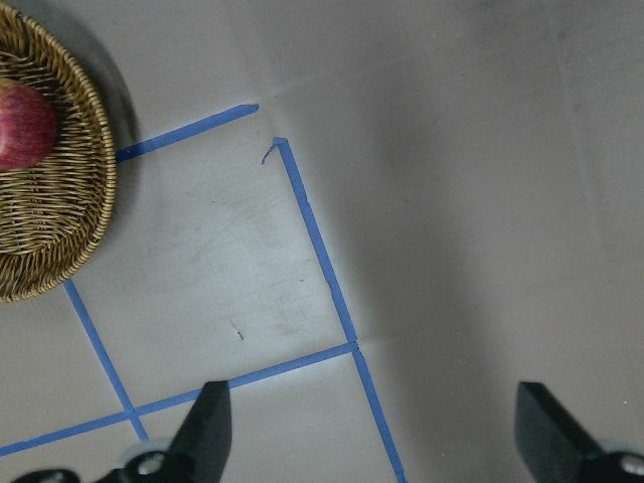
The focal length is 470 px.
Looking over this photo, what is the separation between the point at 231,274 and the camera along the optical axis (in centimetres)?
44.0

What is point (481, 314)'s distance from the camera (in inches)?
17.56

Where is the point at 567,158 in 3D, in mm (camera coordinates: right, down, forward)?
(203, -71, 404)

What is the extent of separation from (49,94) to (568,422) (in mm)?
445

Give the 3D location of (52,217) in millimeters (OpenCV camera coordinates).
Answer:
(-252, -21, 426)

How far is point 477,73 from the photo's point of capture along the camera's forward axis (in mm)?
386

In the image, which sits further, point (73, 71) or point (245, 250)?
point (245, 250)

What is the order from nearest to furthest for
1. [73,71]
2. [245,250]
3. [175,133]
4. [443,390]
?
1. [73,71]
2. [175,133]
3. [245,250]
4. [443,390]

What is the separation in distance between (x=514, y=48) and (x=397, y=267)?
207 millimetres

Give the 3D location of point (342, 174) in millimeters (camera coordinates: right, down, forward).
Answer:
(10, -58, 412)

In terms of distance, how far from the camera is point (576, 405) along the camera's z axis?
0.47 m

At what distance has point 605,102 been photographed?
1.281 ft

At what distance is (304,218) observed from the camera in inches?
16.69

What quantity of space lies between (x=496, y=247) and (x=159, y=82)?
1.072ft

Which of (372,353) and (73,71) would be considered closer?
(73,71)

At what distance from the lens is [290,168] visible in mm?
412

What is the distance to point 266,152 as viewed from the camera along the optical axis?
0.41m

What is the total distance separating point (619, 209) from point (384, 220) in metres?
0.21

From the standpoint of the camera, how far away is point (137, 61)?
389mm

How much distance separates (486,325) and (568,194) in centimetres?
14.0

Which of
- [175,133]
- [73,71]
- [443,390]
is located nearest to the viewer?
[73,71]

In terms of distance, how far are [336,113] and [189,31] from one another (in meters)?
0.14

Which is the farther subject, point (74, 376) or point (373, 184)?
point (74, 376)
